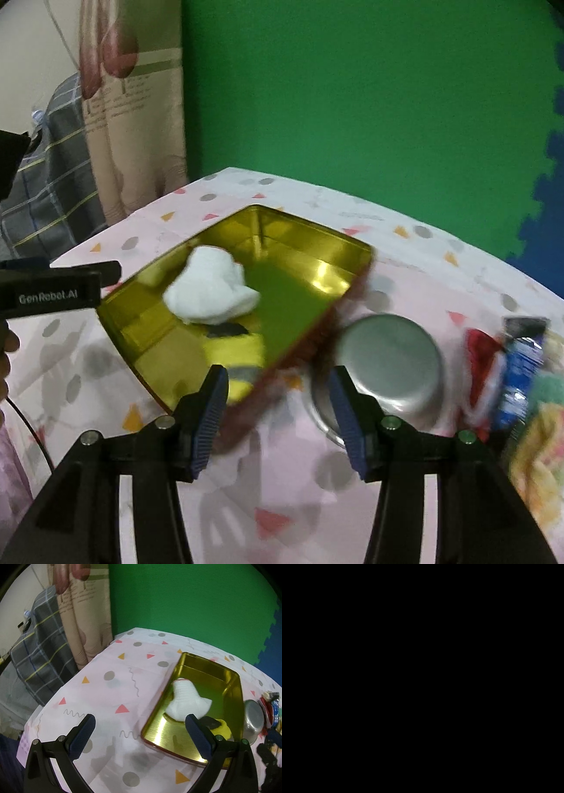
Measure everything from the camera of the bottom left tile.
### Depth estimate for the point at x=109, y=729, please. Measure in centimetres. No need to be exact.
19 cm

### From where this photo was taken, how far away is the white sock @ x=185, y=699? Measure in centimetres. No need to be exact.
19 cm

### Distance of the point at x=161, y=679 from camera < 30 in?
yes

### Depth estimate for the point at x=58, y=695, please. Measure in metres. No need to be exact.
0.25 m

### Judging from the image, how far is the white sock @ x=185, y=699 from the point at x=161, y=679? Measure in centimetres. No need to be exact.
10 cm

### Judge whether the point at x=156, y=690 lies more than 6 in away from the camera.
yes

